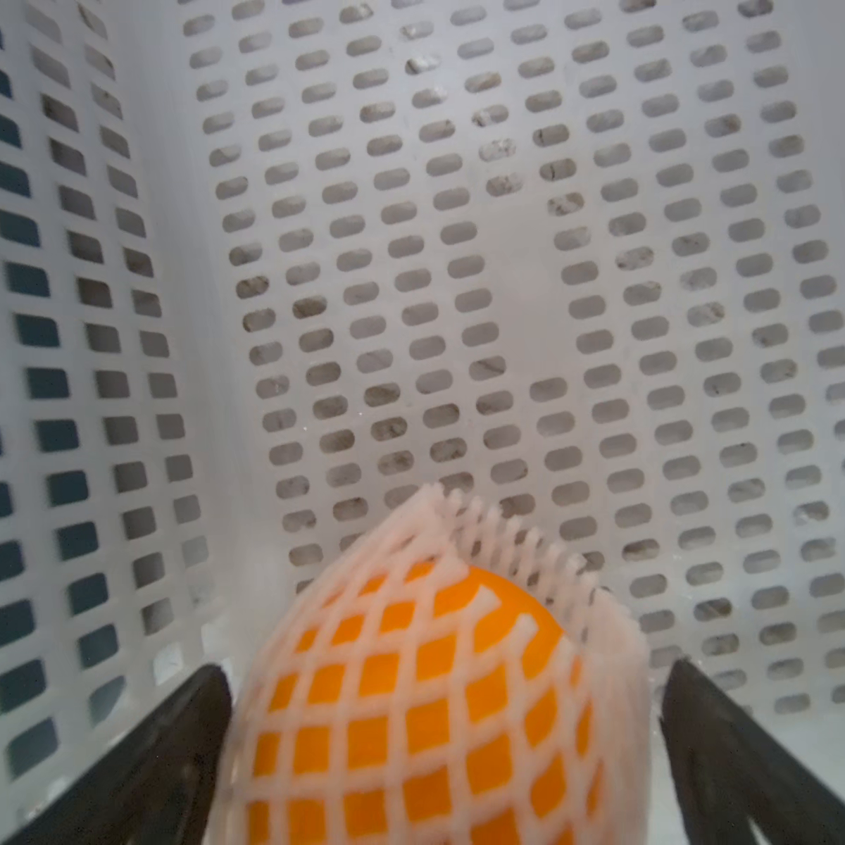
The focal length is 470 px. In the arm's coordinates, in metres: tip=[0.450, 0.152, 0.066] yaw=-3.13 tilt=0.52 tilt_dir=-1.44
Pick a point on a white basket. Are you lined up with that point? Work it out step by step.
White basket: at (693, 274)
Going straight down, the gripper lands at: (449, 690)
Offset right in the picture ~ 0.066 m
Offset up in the picture ~ 0.092 m
Picture right, in the arm's axes = (cos(yaw), sin(yaw)) = (cos(-3.13), sin(-3.13)) = (-1.000, -0.012)
Picture up, in the arm's axes = (-sin(yaw), cos(yaw)) = (0.012, -1.000)
Move = offset right * picture right + offset up * picture up = 0.066 * (-1.000, -0.012) + 0.092 * (0.012, -1.000) = (-0.065, -0.093) m
New position = tip + move = (0.450, 0.152) + (-0.065, -0.093) = (0.385, 0.059) m
Distance to move = sqrt((-0.065)**2 + (-0.093)**2) = 0.113 m
Lined up (within 0.02 m)? 0.113 >= 0.02, so no
